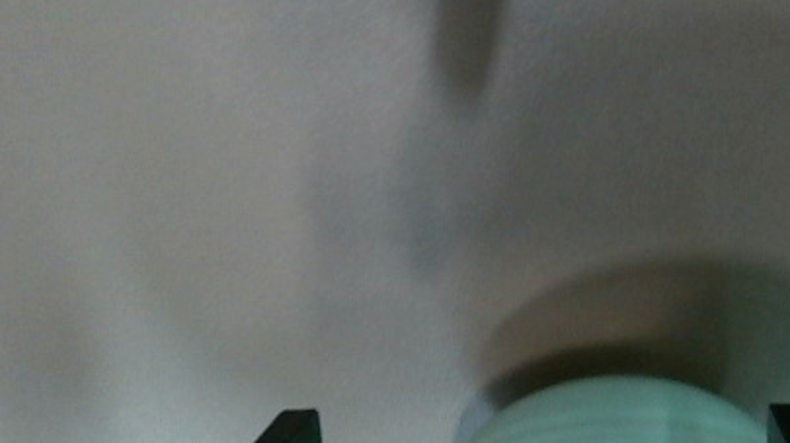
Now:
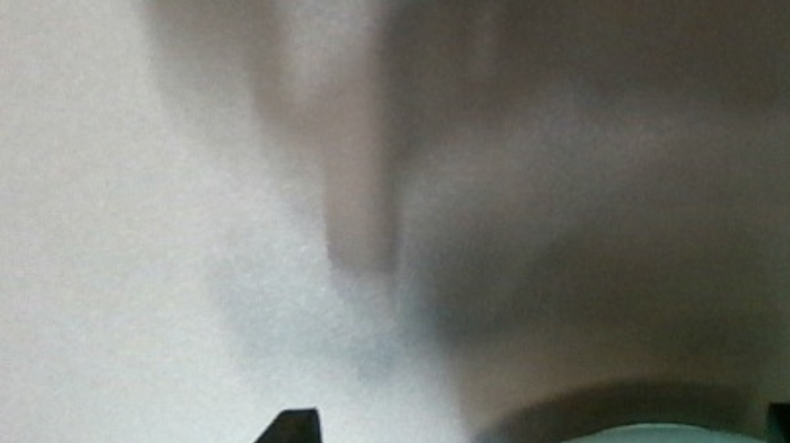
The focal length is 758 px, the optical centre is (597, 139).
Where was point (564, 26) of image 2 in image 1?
[599, 87]
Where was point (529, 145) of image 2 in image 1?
[564, 161]
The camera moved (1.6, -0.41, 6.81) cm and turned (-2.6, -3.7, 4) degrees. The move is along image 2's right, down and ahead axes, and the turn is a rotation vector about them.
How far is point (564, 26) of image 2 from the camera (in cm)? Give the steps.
Same point in image 1: (599, 87)
Lens distortion: small
Without the rotation = (599, 87) rotated by (2.6, 3.7, -4) degrees = (643, 50)
Parallax in x = 643 - 564 = 79 px
Pixels from centre = 643 - 597 = 46 px
Depth = (focal length * move right - pixels from centre * move ahead) / parallax = (758 * 1.6 - 46 * 6.81) / 79 = (1212.8 - 313.26) / 79 = 899.54 / 79 = 11.4 cm
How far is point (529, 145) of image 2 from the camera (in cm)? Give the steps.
Same point in image 1: (564, 161)
Lens distortion: small
Without the rotation = (564, 161) rotated by (2.6, 3.7, -4) degrees = (613, 127)
Parallax in x = 613 - 529 = 84 px
Pixels from centre = 613 - 597 = 16 px
Depth = (focal length * move right - pixels from centre * move ahead) / parallax = (758 * 1.6 - 16 * 6.81) / 84 = (1212.8 - 108.96) / 84 = 1103.84 / 84 = 13.1 cm
